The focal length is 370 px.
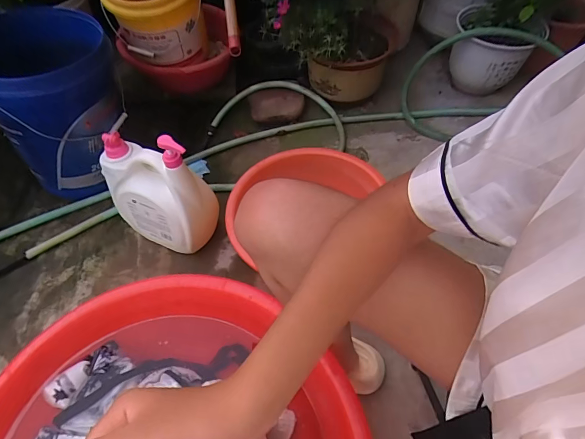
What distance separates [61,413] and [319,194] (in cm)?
56.1

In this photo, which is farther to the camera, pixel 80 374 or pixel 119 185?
pixel 119 185

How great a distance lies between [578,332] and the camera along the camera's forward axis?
25.5cm

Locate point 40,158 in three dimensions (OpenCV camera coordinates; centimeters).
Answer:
(-61.7, -14.9, 87.9)

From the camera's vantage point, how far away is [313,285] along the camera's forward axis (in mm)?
279

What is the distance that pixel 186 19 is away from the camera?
0.99m

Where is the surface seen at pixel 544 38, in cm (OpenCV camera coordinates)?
(66.9, -48.4, 103.0)

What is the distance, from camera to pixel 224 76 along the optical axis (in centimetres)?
110.1

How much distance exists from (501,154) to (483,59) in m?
0.95

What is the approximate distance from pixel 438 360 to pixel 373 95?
0.90 m

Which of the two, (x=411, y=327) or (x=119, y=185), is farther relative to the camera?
(x=119, y=185)

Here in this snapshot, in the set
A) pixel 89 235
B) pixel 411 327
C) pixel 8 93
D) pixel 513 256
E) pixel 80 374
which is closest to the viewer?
pixel 513 256

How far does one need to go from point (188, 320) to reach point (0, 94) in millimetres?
602

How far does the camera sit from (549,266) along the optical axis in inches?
10.45

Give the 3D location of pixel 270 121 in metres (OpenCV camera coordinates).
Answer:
(-0.069, -0.299, 1.135)

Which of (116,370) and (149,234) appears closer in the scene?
(116,370)

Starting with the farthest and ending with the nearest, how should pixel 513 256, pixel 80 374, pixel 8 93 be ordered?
pixel 8 93 > pixel 80 374 > pixel 513 256

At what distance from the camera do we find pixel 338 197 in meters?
0.38

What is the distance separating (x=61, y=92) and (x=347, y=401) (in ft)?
2.73

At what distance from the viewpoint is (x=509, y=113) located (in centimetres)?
26.4

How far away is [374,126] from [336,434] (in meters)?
0.82

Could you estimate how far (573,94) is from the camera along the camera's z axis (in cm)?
23.4

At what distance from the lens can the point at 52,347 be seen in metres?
0.59
